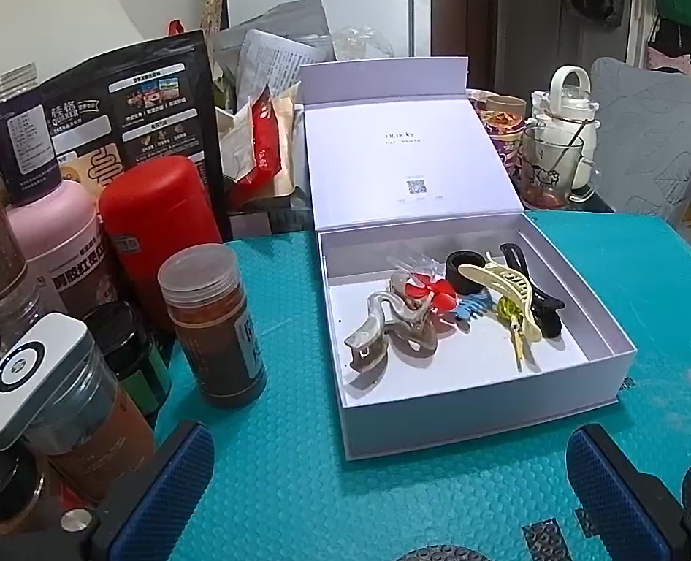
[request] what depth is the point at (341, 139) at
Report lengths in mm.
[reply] ~516 mm
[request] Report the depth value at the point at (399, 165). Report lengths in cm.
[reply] ~48.8 cm
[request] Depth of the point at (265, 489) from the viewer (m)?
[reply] ~0.281 m
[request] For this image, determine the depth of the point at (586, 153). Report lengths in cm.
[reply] ~60.1 cm
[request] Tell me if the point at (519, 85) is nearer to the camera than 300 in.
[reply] yes
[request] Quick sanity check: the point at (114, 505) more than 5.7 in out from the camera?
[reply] no
